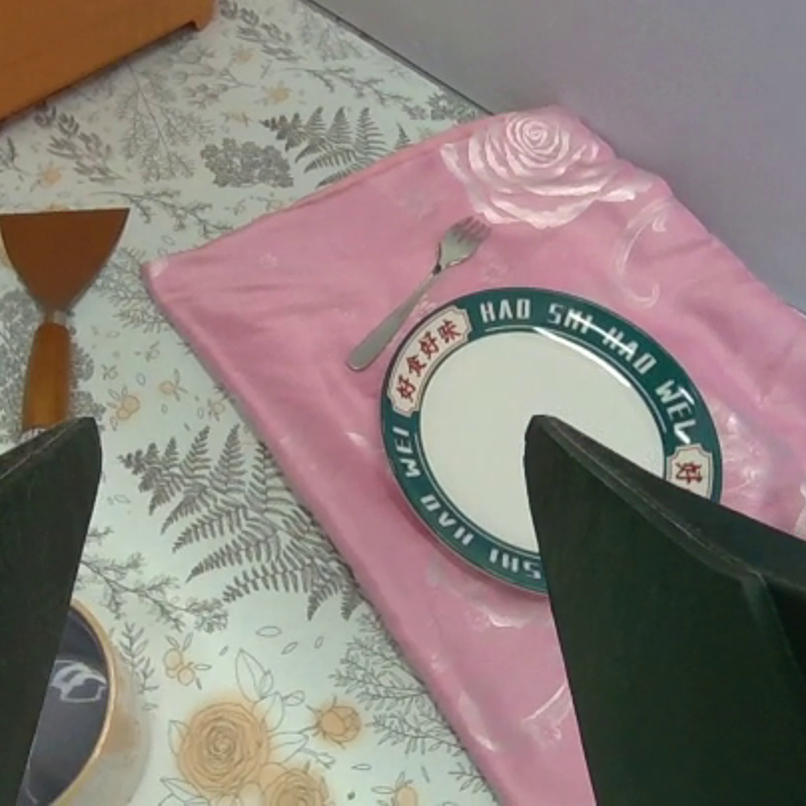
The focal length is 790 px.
(1) Fingertips to the plate located at (497, 358): how far? Reply in plain English.
Solution: The plate located at (497, 358) is located 36.4 cm from the end effector's fingertips.
(2) What's the left-right separation from the fingertips to the pink cloth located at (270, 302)? Reply in plain English.
Solution: The left/right gap between the gripper fingers and the pink cloth measures 3.1 cm left.
(3) From the tips of the fingers, how far forward along the approach axis is the pink cloth? Reply in plain English.
Solution: Measured along the approach axis, the fingertips are short of the pink cloth by 26.2 cm.
